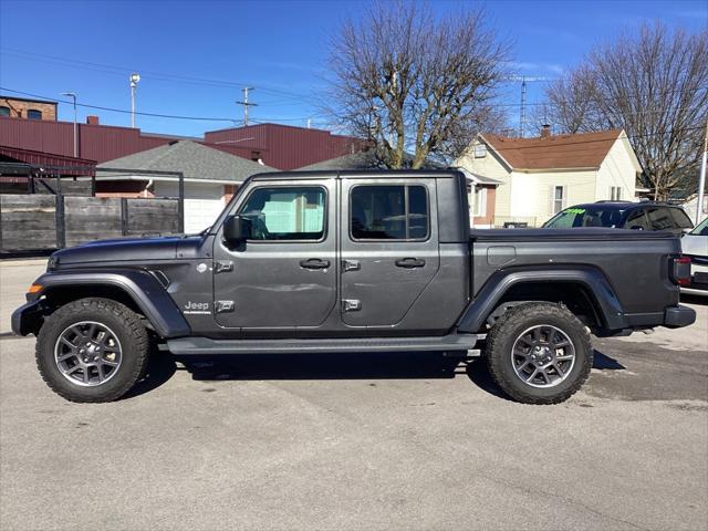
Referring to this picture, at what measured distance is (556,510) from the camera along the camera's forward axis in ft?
11.4

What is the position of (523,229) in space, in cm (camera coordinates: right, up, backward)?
(160, 34, -574)

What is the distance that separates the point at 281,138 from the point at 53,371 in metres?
34.9

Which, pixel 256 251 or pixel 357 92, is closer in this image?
pixel 256 251

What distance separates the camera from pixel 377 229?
527 cm

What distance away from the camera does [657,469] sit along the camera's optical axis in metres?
3.99

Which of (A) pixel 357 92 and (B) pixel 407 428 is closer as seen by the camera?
(B) pixel 407 428

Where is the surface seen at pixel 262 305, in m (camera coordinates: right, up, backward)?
(-0.77, -0.34, -5.16)

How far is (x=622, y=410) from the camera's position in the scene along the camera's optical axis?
16.7ft

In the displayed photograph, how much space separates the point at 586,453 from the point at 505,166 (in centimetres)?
3381

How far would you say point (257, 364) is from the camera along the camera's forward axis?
21.2 feet

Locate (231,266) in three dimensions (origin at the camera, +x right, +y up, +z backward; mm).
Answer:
(-1025, -5, -5121)

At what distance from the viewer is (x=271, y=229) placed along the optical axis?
526cm

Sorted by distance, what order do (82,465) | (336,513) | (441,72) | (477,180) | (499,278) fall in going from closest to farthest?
1. (336,513)
2. (82,465)
3. (499,278)
4. (441,72)
5. (477,180)

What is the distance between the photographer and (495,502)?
3.54 m

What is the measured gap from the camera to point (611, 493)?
3.66m

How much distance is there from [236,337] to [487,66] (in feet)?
74.7

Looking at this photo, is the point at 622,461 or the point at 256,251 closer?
the point at 622,461

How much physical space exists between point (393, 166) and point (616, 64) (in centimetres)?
1864

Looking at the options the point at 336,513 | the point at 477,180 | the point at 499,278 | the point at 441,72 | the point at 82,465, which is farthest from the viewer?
the point at 477,180

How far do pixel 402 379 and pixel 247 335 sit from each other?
1623mm

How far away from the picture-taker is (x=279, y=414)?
4973mm

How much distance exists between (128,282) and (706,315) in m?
8.69
